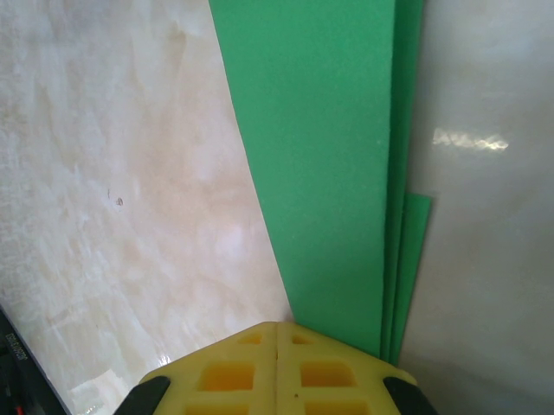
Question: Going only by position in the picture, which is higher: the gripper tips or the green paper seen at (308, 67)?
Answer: the green paper seen at (308, 67)

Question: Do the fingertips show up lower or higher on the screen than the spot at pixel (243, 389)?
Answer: higher

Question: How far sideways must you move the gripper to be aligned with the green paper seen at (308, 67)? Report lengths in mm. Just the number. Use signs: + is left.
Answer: -6

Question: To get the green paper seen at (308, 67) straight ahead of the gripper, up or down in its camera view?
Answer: up

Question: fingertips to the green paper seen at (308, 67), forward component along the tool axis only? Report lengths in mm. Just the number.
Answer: 6

